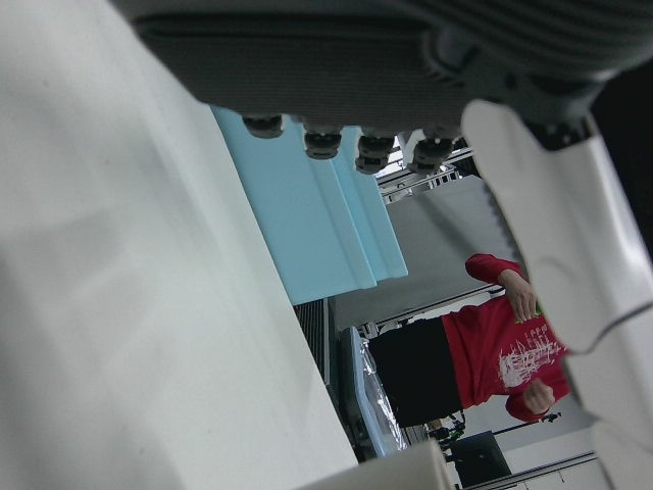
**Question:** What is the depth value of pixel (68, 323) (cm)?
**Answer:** approximately 16.5 cm

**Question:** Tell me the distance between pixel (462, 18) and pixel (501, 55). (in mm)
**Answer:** approximately 8 mm

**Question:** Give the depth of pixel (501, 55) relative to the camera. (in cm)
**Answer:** approximately 6.5 cm

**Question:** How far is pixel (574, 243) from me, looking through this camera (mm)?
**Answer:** approximately 73 mm

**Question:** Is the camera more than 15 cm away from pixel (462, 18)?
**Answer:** no

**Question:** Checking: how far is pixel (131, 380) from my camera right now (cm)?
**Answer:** approximately 18.8 cm

